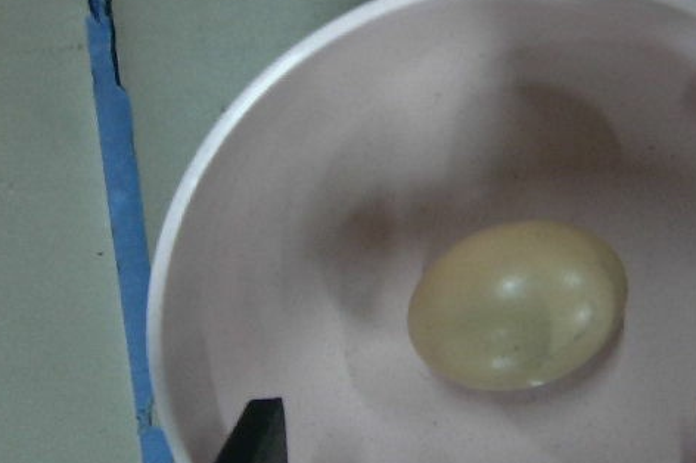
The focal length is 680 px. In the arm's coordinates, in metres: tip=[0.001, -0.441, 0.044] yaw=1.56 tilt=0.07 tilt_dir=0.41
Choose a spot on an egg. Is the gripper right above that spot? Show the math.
Egg: at (522, 300)
Where the gripper would land: (484, 388)
Offset right in the picture: about 0.010 m
Offset up in the picture: about 0.023 m
Picture right, in the arm's axes = (cos(yaw), sin(yaw)) = (cos(1.56), sin(1.56)) = (0.011, 1.000)
Picture up, in the arm's axes = (-sin(yaw), cos(yaw)) = (-1.000, 0.011)
Move = offset right * picture right + offset up * picture up = 0.010 * (0.011, 1.000) + 0.023 * (-1.000, 0.011) = (-0.023, 0.010) m
Target = tip + move = (0.001, -0.441) + (-0.023, 0.010) = (-0.022, -0.431) m
Distance to move = sqrt((-0.023)^2 + 0.010^2) = 0.025 m
Lined up (within 0.02 m)? 0.025 >= 0.02, so no
